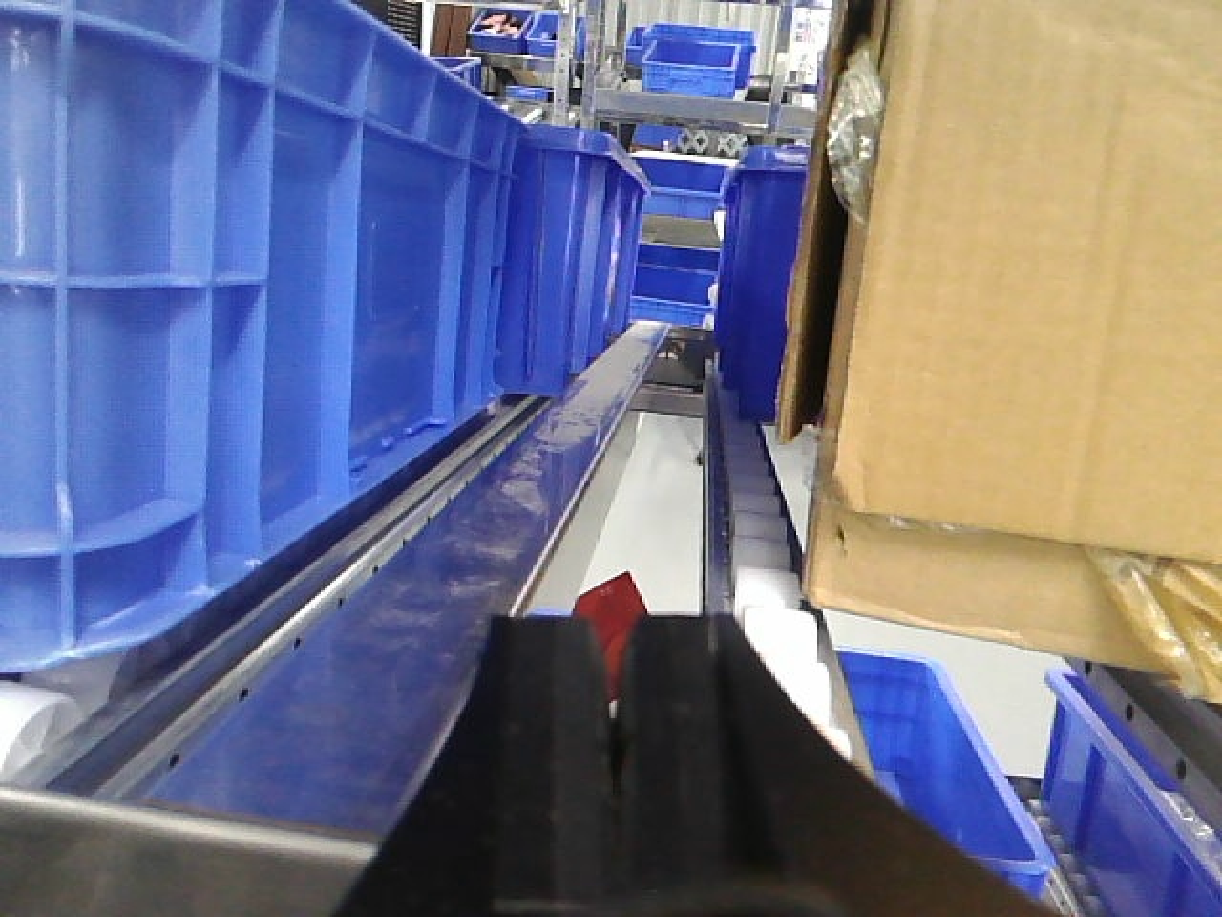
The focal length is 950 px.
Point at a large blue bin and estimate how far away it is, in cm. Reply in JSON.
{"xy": [579, 190], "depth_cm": 60.0}
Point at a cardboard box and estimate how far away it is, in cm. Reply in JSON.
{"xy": [1024, 362], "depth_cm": 26.4}
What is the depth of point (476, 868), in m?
0.069
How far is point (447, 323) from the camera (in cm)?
46.3
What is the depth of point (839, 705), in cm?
26.5
